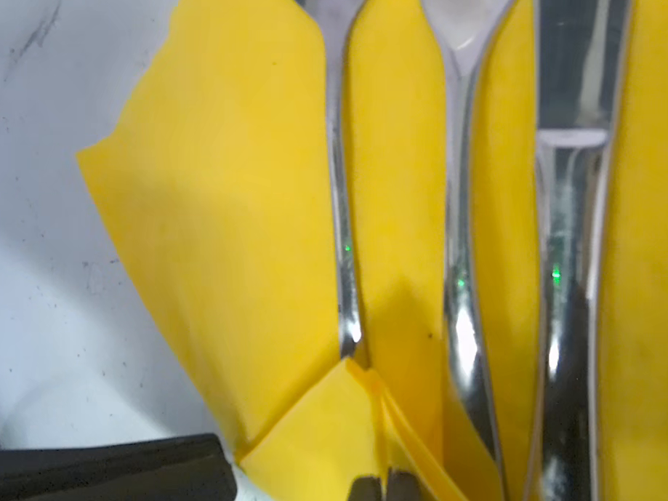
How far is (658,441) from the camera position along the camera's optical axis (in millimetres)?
75

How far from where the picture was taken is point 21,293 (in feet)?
0.946

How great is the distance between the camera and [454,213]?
9.0cm

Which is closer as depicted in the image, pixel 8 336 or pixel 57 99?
pixel 57 99

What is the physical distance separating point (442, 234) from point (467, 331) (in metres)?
0.018

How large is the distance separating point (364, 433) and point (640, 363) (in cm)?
5.9

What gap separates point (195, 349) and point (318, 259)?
0.208 feet

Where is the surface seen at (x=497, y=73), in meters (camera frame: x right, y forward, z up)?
(0.028, 0.080, 0.029)

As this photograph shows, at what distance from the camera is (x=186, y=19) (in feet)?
0.447

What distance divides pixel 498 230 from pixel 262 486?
0.364 ft

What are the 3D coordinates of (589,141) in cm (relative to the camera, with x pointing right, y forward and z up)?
(3.9, 7.1, 1.6)

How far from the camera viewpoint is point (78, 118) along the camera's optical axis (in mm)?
197

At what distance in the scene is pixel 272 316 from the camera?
13.4cm

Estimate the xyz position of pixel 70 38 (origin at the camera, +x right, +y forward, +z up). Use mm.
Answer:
(-98, 190, 75)

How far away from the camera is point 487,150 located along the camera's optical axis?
84 millimetres

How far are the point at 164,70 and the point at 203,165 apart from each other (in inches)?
1.18

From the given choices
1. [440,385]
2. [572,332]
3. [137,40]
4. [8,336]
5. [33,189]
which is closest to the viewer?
[572,332]

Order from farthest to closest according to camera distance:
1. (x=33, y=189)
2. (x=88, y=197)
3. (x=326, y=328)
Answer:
(x=33, y=189) → (x=88, y=197) → (x=326, y=328)

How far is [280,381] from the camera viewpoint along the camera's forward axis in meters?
0.137

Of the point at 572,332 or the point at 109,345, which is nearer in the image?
the point at 572,332

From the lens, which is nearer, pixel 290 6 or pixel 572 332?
pixel 572 332

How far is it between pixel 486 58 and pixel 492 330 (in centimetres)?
4.6

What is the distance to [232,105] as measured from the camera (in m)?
0.129
